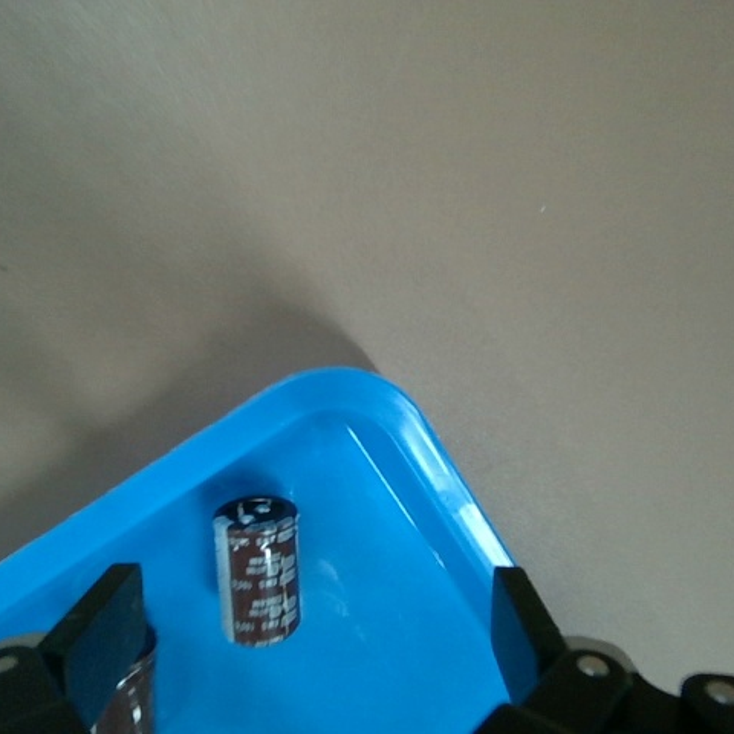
Is the electrolytic capacitor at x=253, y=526 narrow enough to fit between the fingers when they open to 4 cm?
A) Yes B) No
Answer:
A
How far should the tray at x=389, y=653 move left/right, up/down and forward/back, in the camera's frame, to reach where the electrolytic capacitor at x=253, y=526 is?
A) 4.9 cm right / 6.7 cm up / 4.9 cm back B) 4.9 cm left / 6.7 cm up / 4.9 cm back C) 4.9 cm right / 6.7 cm down / 4.9 cm back D) 4.9 cm left / 6.7 cm down / 4.9 cm back
Answer:
B
